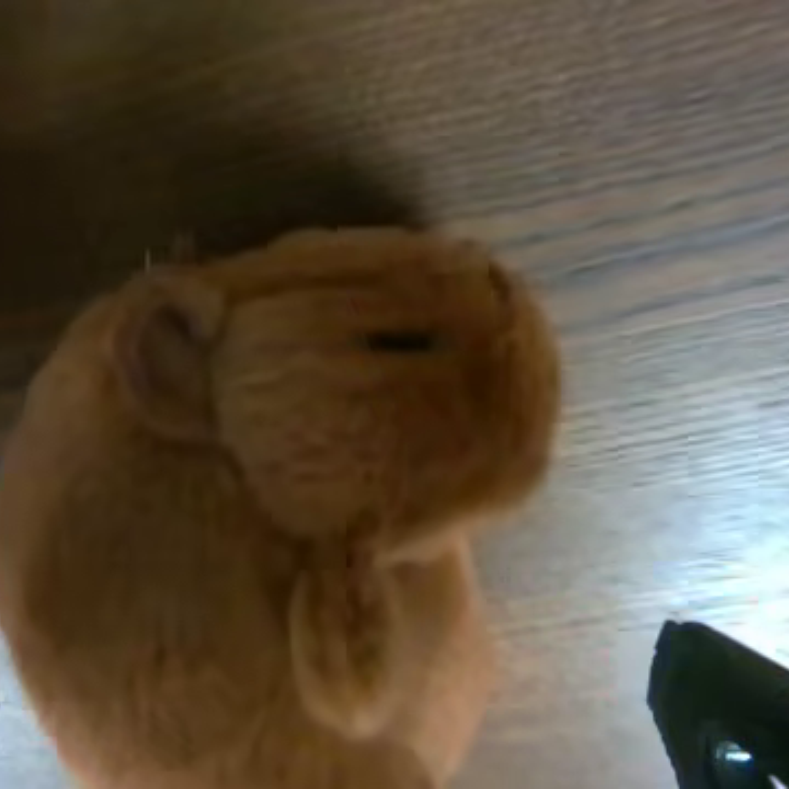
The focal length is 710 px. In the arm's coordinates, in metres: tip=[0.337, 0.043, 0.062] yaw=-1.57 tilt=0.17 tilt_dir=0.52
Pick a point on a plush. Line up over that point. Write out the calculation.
Plush: pixel (272, 505)
Spot straight below the gripper: (330, 646)
Error right in the picture ~ -0.008 m
Error up in the picture ~ 0.018 m
Picture right, in the arm's axes = (cos(yaw), sin(yaw)) = (cos(-1.57), sin(-1.57)) = (0.001, -1.000)
Picture up, in the arm's axes = (-sin(yaw), cos(yaw)) = (1.000, 0.001)
Move = error right * picture right + error up * picture up = -0.008 * (0.001, -1.000) + 0.018 * (1.000, 0.001) = (0.018, 0.008) m
New position = tip + move = (0.337, 0.043) + (0.018, 0.008) = (0.355, 0.051) m
Distance to move = sqrt(0.018**2 + 0.008**2) = 0.01970 m
Already lined up (within 0.02 m)? 0.01970 < 0.02, so yes
